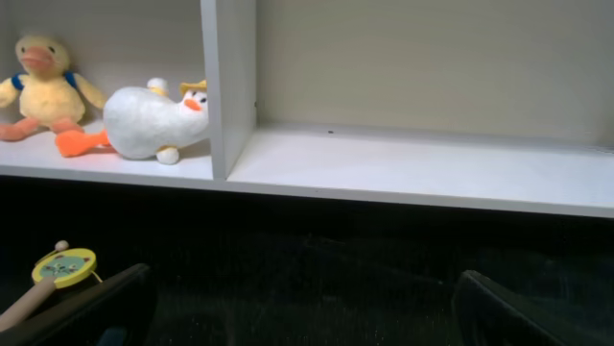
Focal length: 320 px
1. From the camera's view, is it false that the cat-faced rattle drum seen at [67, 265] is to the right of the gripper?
yes
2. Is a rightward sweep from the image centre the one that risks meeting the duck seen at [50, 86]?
no
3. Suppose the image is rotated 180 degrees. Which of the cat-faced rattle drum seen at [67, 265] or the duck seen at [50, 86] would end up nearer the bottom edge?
the duck
